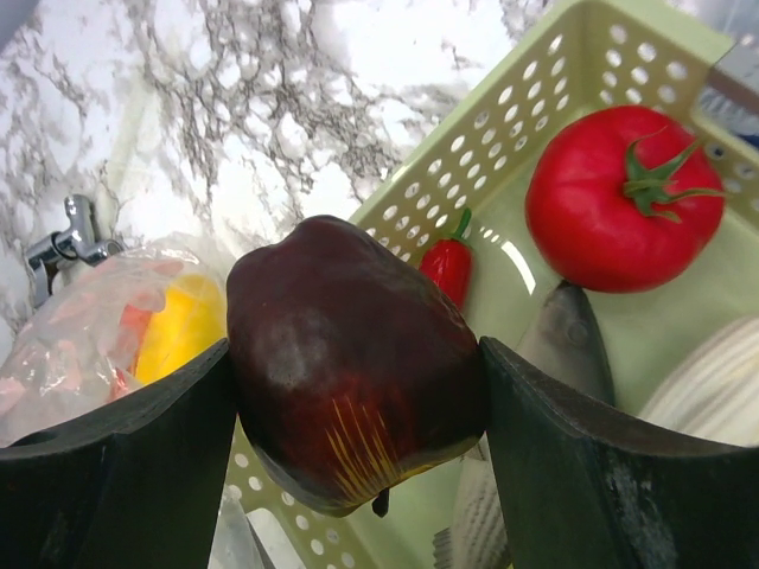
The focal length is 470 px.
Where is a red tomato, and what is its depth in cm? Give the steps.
Location: (612, 242)
Edges: (573, 124), (669, 279)
Span in the image = sqrt((669 - 573)^2 + (279 - 124)^2) = 182 px
True span: about 7.7 cm
Distance = focal length * true span / span in the image = 470 * 7.7 / 182 = 19.9 cm
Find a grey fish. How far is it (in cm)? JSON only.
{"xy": [562, 343], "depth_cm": 21.1}
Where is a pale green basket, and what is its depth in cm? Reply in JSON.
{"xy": [594, 53], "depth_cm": 21.6}
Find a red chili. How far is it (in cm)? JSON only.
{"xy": [446, 261], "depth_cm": 25.4}
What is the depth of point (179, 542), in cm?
9.4
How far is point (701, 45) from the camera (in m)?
0.17
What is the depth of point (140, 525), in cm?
7.9
